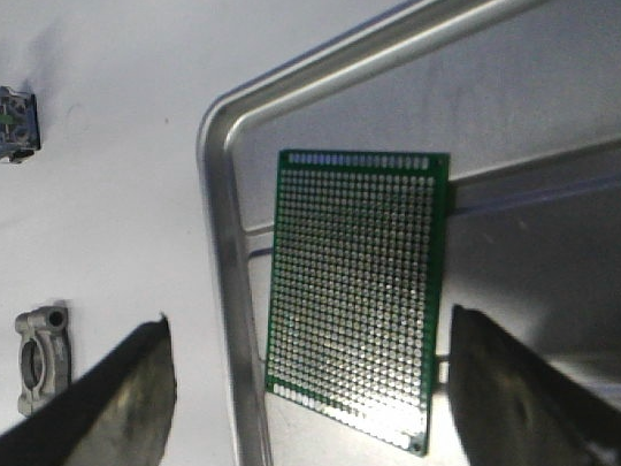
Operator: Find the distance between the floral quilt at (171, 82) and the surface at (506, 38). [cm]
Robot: not visible
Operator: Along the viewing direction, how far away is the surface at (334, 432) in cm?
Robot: 17.3
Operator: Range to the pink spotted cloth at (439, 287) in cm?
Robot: no pink spotted cloth in this image
